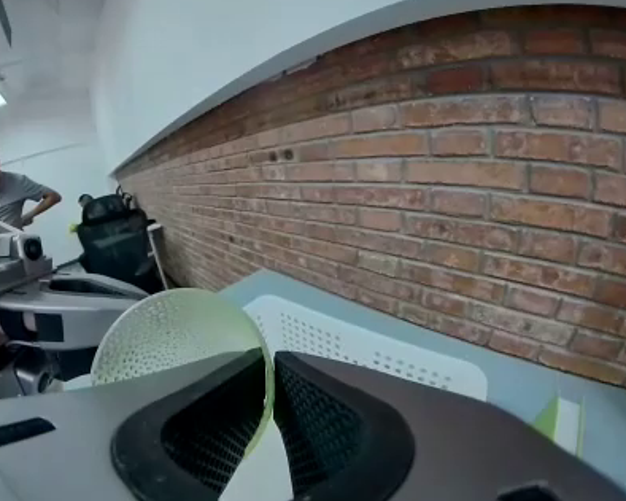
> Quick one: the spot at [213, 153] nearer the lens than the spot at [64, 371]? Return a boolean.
false
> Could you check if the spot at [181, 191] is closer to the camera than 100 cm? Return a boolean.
false
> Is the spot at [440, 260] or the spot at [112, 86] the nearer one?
spot at [440, 260]
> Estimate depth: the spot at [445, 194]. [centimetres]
47.1
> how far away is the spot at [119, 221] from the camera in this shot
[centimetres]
124.7
